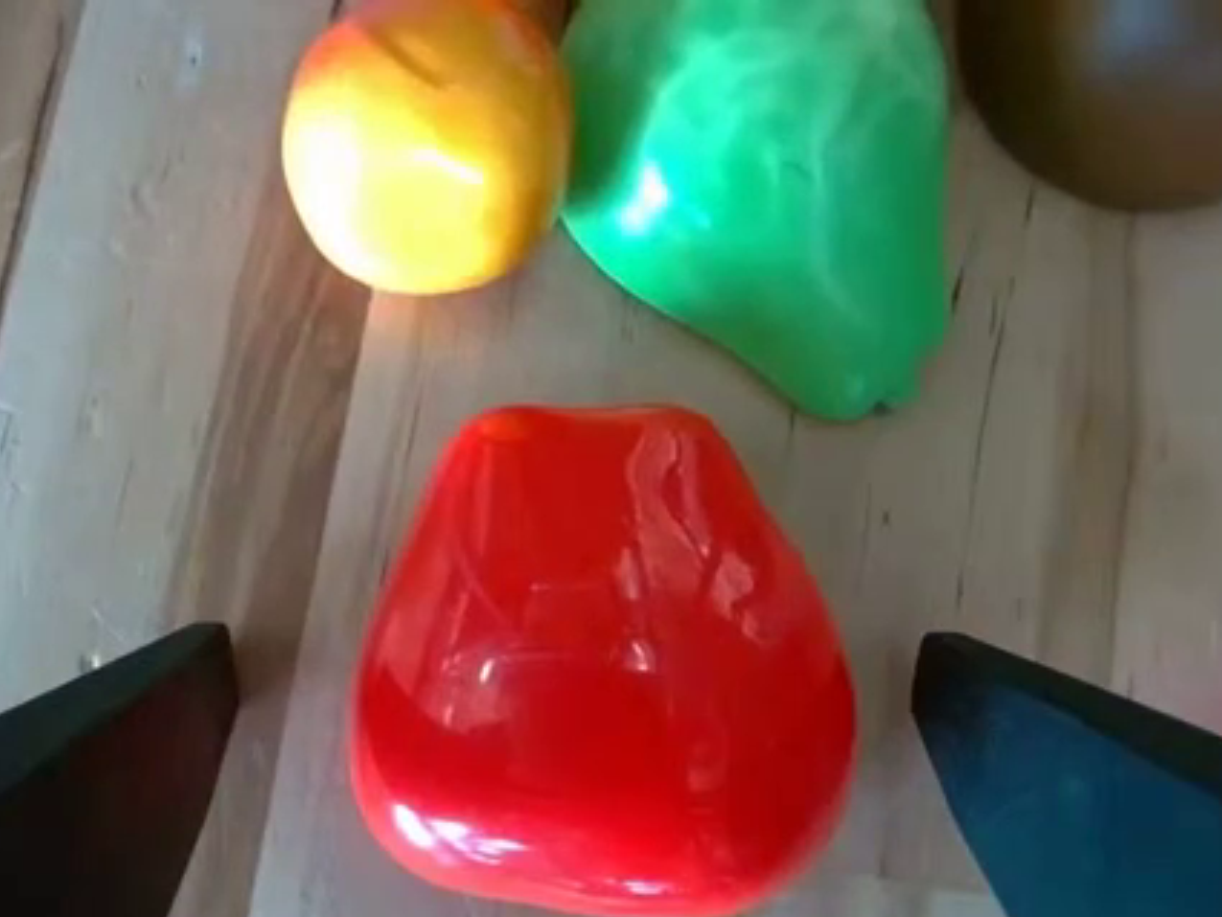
- From this vantage point, how far off is the yellow-orange fruit at (424, 145) in centimetres? Just the number.
= 9.2
- Quick check: width of the glossy red fruit at (605, 656) in centimetres? Just the number.
= 5.0
- Give me the range from the camera to the green fruit at (783, 188). Give it in centimetres. Just the number.
= 9.8
